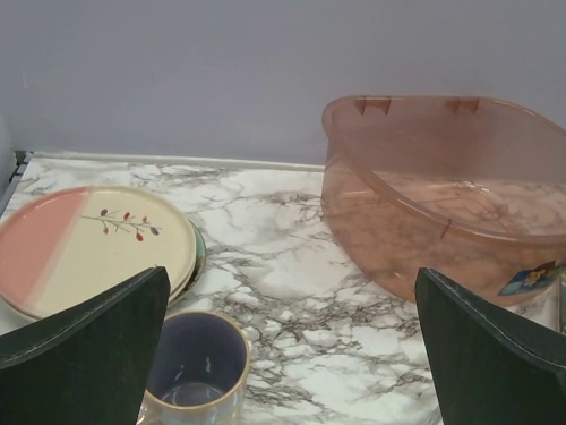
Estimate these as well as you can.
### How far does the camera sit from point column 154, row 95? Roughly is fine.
685 millimetres

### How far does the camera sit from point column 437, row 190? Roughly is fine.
780 millimetres

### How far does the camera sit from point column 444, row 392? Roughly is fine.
117 millimetres

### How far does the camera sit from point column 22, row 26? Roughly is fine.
608 millimetres

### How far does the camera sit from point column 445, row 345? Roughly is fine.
116 millimetres

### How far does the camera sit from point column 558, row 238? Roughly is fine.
460 millimetres

